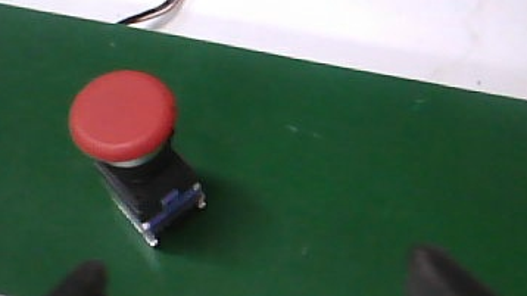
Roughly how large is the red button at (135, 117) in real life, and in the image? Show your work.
Physical size: about 3.6 cm
Endpoints: (69, 117), (175, 117)
Apparent size = 175 - 69 = 106 px
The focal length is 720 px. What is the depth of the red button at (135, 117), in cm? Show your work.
Distance = focal length * physical size / apparent size = 720 * 3.6 / 106 = 24.5 cm
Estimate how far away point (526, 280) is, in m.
0.289
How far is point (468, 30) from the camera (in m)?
0.444
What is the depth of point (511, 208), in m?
0.305
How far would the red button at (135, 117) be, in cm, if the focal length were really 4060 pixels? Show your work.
Distance = focal length * physical size / apparent size = 4060 * 3.6 / 106 = 137.9 cm
